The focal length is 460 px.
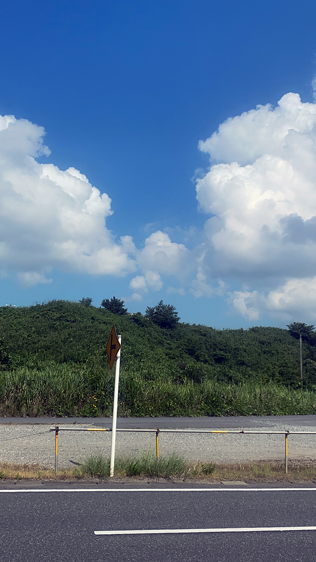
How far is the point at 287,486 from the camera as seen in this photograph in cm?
914

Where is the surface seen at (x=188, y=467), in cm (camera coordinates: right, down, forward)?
(66, 410, 1013)

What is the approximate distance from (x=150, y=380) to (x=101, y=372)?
3.65 metres

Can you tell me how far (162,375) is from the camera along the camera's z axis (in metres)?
29.9

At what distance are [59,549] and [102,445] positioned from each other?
9853 mm

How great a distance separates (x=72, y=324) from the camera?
62.4m

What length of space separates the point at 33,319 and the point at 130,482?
59.8 metres

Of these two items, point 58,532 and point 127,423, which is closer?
point 58,532

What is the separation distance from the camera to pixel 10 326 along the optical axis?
6101 centimetres

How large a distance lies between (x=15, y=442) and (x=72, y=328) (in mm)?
44886

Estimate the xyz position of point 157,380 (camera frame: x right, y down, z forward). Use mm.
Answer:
(-9, 6096, 28042)

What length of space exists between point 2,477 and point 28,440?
690 cm

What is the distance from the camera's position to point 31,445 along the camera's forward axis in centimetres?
1459

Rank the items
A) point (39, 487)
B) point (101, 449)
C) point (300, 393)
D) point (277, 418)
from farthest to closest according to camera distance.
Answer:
point (300, 393), point (277, 418), point (101, 449), point (39, 487)

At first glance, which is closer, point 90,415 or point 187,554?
point 187,554

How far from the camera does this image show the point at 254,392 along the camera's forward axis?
90.1ft

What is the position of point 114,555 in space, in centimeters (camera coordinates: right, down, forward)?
(-50, 317, 535)

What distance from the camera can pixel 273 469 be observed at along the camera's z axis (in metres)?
10.9

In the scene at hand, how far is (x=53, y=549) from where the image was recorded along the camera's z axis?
5.49 m

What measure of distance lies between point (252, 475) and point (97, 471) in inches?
131

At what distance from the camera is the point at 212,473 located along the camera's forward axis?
32.5ft

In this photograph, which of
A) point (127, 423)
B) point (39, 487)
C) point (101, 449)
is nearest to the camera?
point (39, 487)

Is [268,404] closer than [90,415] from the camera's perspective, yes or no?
No
